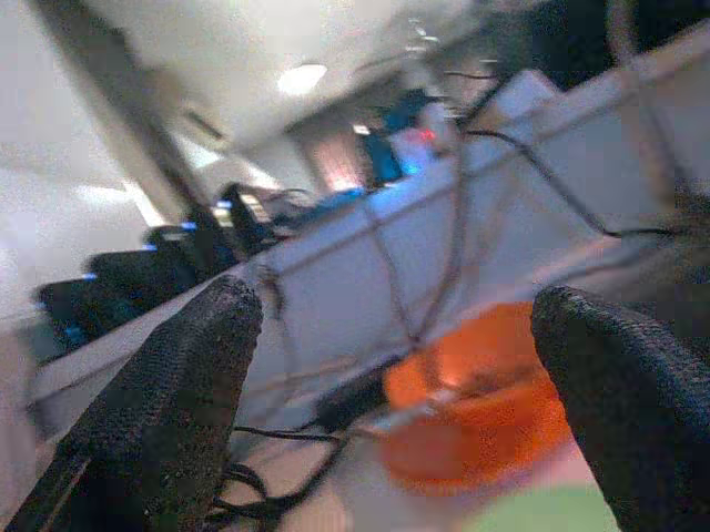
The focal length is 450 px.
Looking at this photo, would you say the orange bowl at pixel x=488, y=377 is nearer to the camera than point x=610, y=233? yes
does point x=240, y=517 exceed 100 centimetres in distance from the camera no
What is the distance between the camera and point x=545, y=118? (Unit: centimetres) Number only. 55.3
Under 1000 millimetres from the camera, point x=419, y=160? yes
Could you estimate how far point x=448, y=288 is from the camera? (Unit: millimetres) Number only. 584
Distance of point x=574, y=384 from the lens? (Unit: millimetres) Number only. 85
